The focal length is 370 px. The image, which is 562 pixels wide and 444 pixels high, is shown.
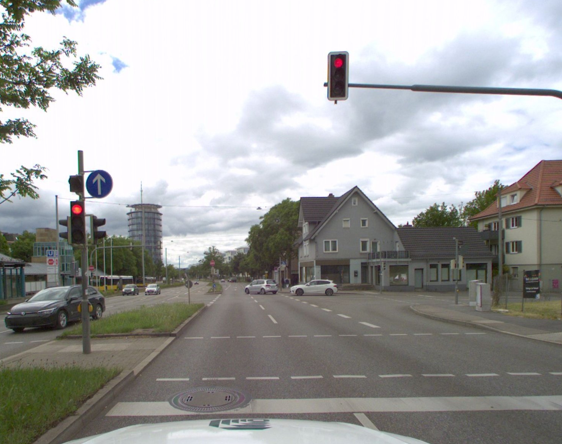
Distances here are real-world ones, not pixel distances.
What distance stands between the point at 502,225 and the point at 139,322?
42.4 meters

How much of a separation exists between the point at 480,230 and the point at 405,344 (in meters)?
49.8

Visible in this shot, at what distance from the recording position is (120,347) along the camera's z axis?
7.38 metres

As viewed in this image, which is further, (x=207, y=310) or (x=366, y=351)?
(x=207, y=310)

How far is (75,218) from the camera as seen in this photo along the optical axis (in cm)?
731

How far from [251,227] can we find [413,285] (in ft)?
96.2

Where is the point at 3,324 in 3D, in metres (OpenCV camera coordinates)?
(-11.70, 4.19, 13.80)

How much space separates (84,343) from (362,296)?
26621 millimetres

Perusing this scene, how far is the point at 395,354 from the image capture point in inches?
295

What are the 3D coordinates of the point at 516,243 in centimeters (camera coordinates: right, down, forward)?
(2682, 280, 4666)

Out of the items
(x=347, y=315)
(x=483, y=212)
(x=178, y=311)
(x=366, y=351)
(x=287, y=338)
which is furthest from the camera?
(x=483, y=212)

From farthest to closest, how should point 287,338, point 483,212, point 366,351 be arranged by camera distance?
point 483,212, point 287,338, point 366,351

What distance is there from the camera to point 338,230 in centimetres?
4518

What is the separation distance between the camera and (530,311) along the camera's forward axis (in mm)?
14618

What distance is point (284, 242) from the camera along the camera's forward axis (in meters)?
58.6

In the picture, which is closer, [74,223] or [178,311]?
[74,223]

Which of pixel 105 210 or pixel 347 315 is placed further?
pixel 347 315

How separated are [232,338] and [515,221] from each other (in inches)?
1865

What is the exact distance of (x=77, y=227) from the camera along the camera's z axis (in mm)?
7123

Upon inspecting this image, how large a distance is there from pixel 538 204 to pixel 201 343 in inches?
1779

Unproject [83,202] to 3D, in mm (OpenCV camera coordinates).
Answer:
(-4199, -429, 7517)

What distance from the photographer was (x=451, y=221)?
179 ft

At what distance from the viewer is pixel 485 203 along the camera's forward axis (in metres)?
59.2
